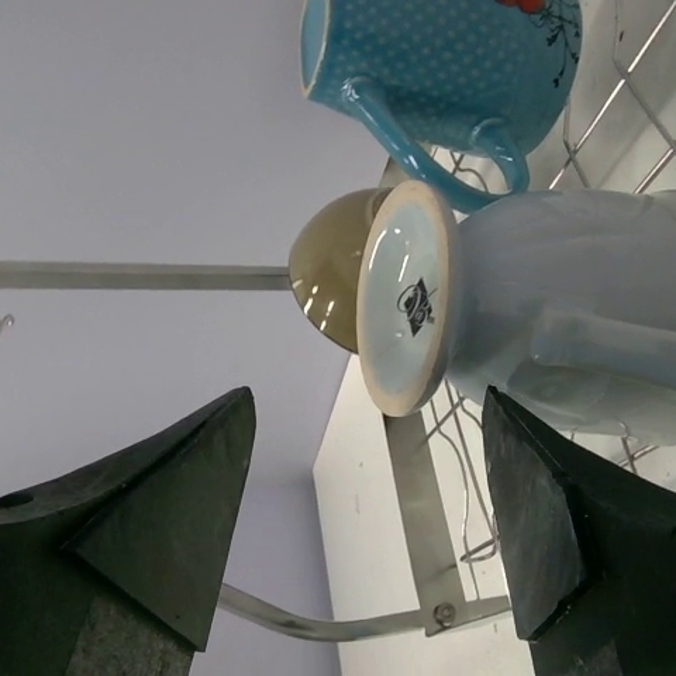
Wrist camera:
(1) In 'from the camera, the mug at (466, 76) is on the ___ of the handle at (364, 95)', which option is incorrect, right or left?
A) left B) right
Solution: A) left
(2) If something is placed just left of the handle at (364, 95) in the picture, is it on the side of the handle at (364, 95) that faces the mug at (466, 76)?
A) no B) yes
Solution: A) no
